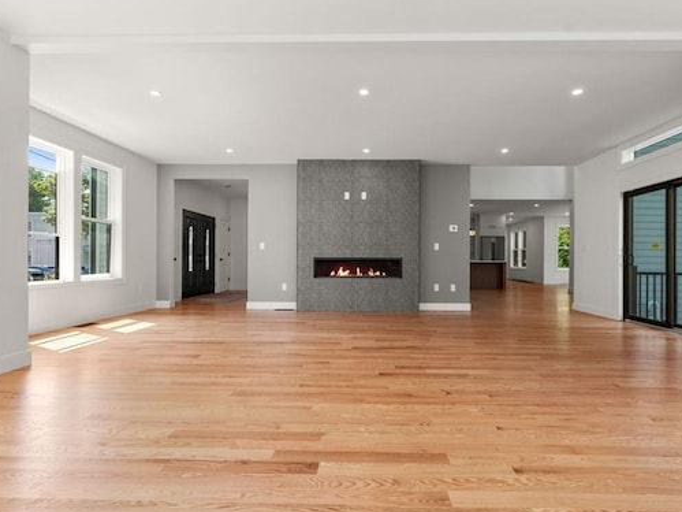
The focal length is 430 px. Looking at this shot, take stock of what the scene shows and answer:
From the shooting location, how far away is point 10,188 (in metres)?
3.44

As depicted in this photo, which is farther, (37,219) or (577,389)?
(37,219)

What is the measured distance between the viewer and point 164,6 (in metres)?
2.92

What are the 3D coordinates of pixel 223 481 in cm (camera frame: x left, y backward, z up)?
(46, -170, -88)

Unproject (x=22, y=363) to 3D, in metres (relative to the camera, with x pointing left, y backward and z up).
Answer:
(2.54, -3.55, -0.86)

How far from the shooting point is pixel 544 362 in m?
3.64

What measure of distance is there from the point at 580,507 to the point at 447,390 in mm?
1378

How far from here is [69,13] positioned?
3.07m

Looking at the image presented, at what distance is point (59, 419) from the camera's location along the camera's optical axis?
7.85ft

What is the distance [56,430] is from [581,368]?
360 cm

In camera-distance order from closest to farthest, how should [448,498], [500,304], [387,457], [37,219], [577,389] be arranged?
[448,498] → [387,457] → [577,389] → [37,219] → [500,304]

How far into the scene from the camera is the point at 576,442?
199cm

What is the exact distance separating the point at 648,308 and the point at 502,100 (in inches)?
148

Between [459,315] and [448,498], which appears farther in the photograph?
[459,315]

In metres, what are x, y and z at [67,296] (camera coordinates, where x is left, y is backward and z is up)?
(3.55, -5.74, -0.52)

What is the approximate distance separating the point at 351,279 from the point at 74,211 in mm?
4157

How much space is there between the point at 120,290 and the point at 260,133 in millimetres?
3373

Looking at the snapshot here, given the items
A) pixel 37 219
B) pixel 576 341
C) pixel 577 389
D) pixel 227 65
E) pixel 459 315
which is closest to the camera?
pixel 577 389

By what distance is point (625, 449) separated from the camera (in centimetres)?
191

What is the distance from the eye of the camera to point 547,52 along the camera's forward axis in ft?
10.9

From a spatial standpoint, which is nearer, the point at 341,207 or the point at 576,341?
the point at 576,341

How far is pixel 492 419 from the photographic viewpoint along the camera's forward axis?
2.31 meters

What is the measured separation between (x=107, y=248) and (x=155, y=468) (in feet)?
19.1
